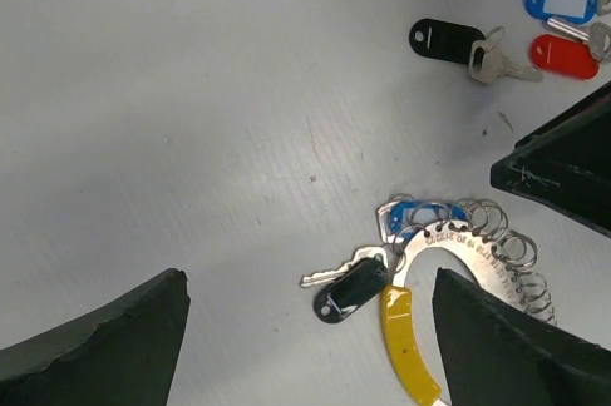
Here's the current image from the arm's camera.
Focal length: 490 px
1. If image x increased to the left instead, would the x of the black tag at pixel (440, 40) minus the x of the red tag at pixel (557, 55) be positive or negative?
Positive
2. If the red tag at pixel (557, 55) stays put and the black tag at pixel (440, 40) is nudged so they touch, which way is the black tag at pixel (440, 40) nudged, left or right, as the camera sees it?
Right
